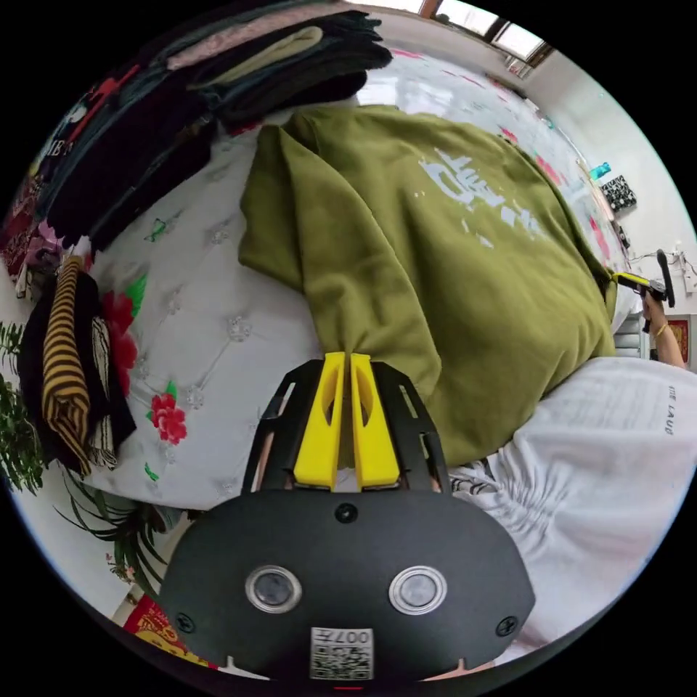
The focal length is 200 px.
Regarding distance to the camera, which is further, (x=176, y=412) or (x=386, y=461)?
(x=176, y=412)

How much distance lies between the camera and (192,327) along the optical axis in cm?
21.6

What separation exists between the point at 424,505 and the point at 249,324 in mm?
238

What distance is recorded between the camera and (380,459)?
0.067 meters

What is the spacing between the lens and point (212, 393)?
220 mm

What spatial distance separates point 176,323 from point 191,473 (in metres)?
0.216

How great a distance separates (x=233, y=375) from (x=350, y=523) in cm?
22.9

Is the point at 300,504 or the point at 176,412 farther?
the point at 176,412

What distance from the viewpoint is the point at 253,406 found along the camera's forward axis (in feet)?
0.733

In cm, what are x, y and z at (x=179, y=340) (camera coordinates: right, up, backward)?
(-22.6, 1.8, -21.4)

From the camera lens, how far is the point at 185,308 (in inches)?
8.41

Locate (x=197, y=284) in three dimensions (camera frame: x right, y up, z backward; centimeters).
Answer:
(-20.0, 9.0, -21.5)

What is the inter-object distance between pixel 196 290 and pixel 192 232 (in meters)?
0.096

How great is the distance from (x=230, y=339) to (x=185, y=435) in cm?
15.7

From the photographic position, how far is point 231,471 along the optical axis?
0.713 feet

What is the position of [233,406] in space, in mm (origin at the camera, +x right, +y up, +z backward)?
(-143, -65, -221)

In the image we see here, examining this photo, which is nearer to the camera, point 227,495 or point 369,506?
point 369,506

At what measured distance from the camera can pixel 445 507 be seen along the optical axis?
46 mm

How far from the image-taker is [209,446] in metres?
0.216

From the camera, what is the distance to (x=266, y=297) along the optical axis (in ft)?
0.733

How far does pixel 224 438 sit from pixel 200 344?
12.4 centimetres
